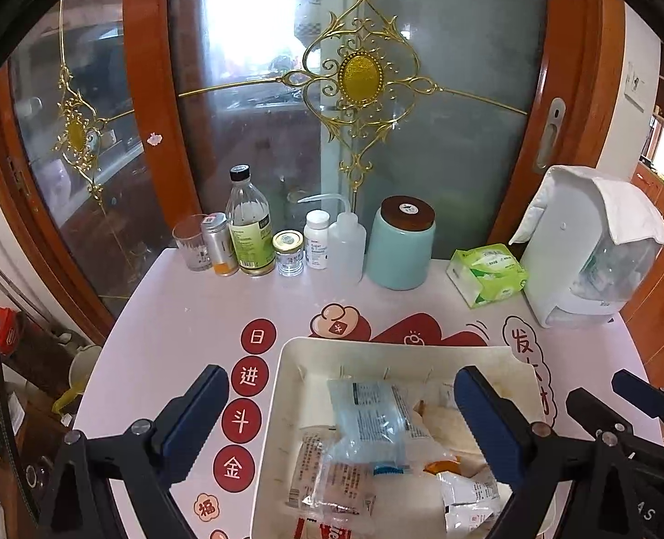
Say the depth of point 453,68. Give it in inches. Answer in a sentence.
I'd estimate 12.9 in.
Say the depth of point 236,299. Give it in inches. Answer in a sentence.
I'd estimate 18.4 in.
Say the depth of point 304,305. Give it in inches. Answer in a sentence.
I'd estimate 18.2 in.
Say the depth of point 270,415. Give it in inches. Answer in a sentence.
I'd estimate 9.7 in.
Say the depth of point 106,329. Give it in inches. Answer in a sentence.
I'd estimate 37.1 in.
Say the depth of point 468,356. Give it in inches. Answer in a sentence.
I'd estimate 12.3 in.
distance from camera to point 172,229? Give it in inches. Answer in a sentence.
The camera is 20.8 in from point 172,229.
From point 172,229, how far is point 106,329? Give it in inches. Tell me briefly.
Just about 33.9 in.
